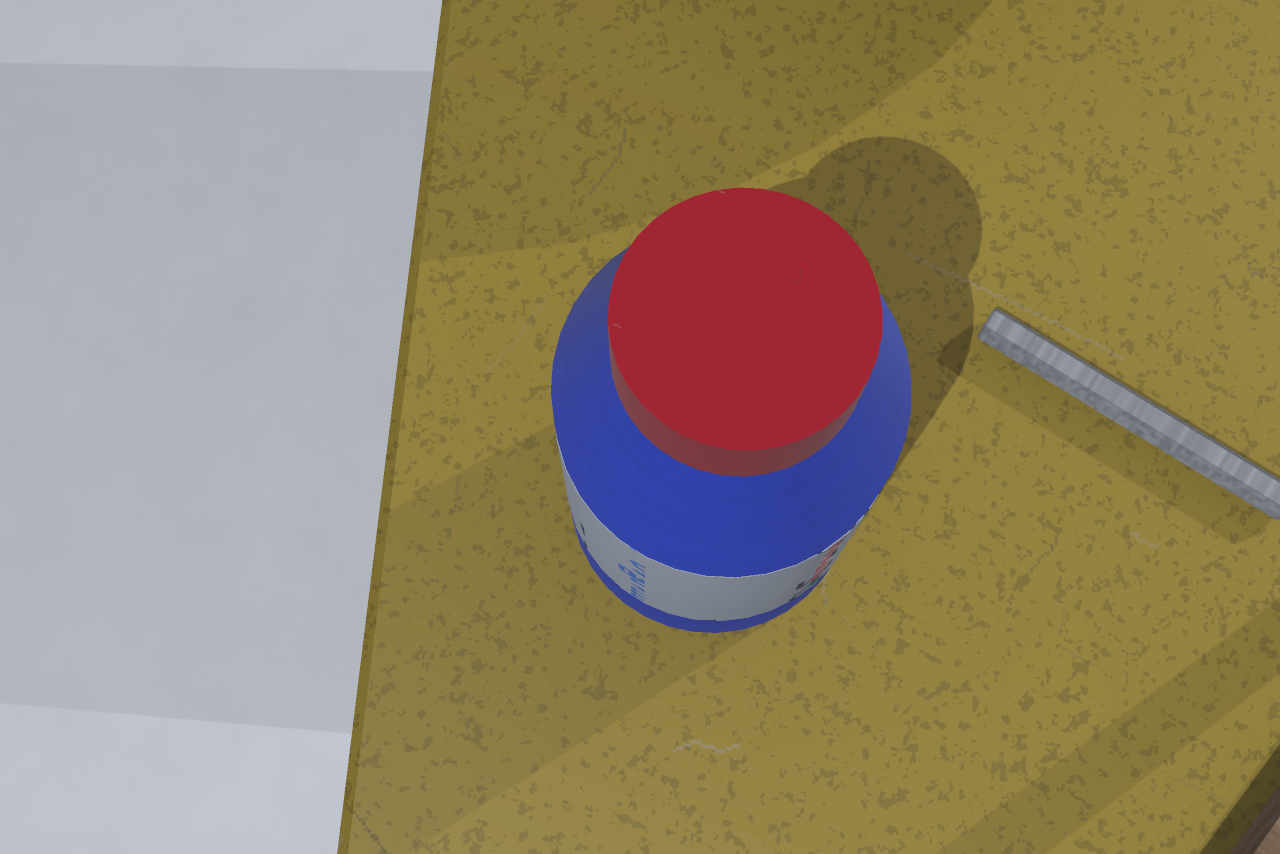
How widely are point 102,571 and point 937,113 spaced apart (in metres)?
0.90

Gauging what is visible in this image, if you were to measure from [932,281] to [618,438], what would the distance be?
0.10 meters

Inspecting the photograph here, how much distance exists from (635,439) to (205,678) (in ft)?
3.05

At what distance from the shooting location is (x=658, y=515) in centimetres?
20.9

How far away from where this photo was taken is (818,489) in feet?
0.68

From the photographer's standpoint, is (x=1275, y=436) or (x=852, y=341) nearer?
(x=852, y=341)

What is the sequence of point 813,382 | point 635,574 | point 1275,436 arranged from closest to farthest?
point 813,382 → point 635,574 → point 1275,436

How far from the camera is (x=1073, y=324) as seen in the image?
28.9cm

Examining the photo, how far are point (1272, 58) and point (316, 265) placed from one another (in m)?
0.91

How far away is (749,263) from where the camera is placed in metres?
0.19

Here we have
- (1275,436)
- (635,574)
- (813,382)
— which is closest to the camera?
(813,382)

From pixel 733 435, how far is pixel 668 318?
1.5 centimetres

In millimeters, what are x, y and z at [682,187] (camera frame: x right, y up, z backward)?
(7, 40, -295)

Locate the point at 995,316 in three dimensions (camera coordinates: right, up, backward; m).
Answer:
(0.058, 0.018, -0.284)

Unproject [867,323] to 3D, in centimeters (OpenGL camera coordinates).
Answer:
(2.5, 1.1, -19.0)

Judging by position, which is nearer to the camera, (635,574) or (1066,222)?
(635,574)

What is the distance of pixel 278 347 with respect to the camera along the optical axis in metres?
1.13

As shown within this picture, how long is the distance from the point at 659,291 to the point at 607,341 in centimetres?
1.6

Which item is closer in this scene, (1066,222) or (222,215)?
(1066,222)

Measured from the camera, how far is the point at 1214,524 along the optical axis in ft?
0.92

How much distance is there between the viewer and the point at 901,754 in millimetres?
272

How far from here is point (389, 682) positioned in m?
0.28

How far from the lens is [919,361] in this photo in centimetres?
28.8
